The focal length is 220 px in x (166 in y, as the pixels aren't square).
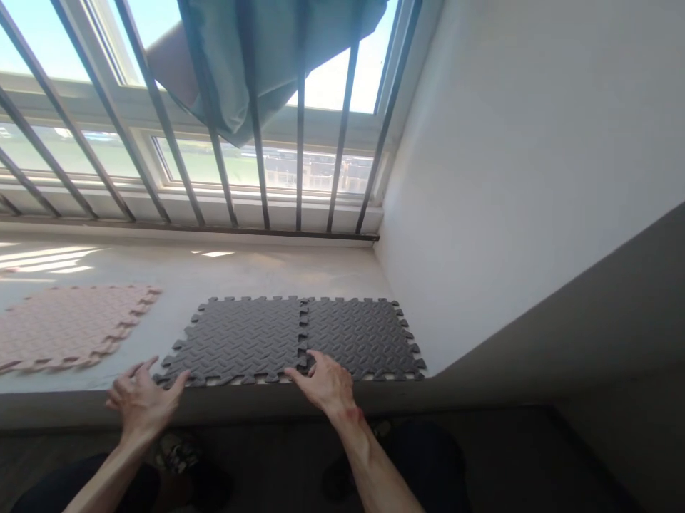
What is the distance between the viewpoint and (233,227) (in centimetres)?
88.0

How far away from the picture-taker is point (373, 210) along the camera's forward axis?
3.055ft

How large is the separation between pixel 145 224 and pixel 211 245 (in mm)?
242

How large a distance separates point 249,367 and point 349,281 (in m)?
0.447

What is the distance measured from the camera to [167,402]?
355 mm

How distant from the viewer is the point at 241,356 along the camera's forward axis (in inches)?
19.38

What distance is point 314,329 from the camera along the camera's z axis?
0.581 metres

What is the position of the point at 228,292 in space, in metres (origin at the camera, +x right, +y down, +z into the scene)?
(-0.360, 0.151, 0.683)

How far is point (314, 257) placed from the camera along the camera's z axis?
917 millimetres

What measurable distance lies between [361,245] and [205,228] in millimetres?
662

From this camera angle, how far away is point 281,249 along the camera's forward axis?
95.7 centimetres

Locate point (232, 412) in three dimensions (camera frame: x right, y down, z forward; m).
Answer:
(-0.436, 0.817, 0.846)

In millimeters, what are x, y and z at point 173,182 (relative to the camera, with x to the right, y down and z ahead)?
(-672, -386, 868)

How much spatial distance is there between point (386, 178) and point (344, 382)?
86.8 cm

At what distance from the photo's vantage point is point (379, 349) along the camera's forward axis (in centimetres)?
54.7

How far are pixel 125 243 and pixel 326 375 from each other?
3.654 ft

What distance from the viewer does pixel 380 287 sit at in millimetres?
795

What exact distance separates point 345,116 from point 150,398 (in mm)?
926
